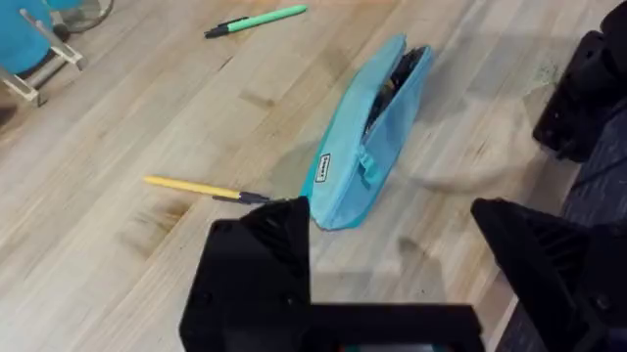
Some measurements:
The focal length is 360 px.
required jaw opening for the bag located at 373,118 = 3.3 in
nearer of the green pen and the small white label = The small white label
